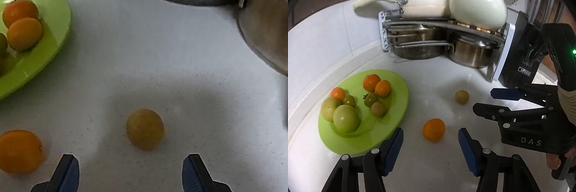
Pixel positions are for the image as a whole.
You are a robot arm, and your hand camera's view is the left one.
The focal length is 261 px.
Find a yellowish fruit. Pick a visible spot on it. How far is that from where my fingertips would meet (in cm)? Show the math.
Where the fingertips would meet: at (133, 160), depth ~ 12.9 cm
Yellowish fruit: at (145, 128), depth ~ 17.4 cm
Forward = object depth - fingertip depth = 17.4 - 12.9 = 4.5 cm
Right of the fingertips ~ 0.8 cm
Down from the fingertips ~ -1.0 cm
Distance = sqrt(forward**2 + right**2 + down**2) = sqrt(4.5**2 + 0.8**2 + (-1.0)**2) = 4.7 cm
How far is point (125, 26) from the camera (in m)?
0.29
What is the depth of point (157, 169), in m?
0.18
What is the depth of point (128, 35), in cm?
27.6
